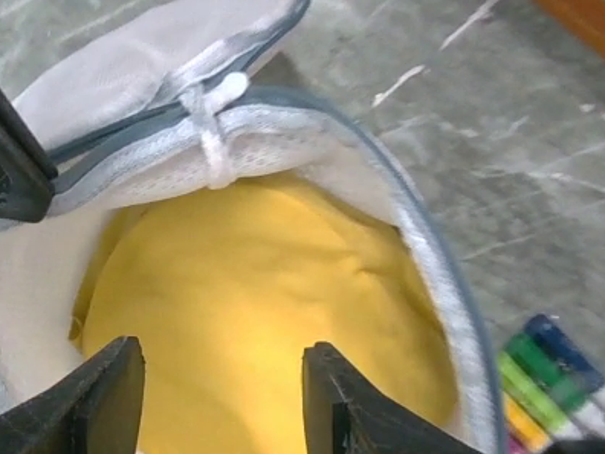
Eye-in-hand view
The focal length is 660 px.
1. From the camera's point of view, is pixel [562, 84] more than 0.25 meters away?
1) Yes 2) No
1
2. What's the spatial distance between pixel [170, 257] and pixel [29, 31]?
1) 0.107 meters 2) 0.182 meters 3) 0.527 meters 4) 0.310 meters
2
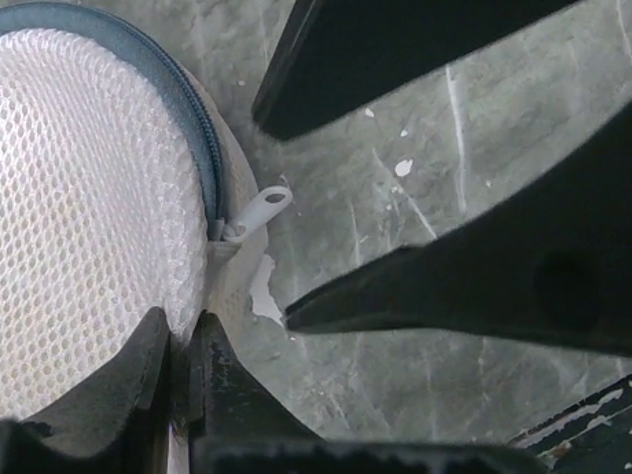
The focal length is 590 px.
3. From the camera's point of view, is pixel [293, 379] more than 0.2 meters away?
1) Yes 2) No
1
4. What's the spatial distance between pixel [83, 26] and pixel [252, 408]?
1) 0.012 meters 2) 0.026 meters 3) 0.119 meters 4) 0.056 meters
3
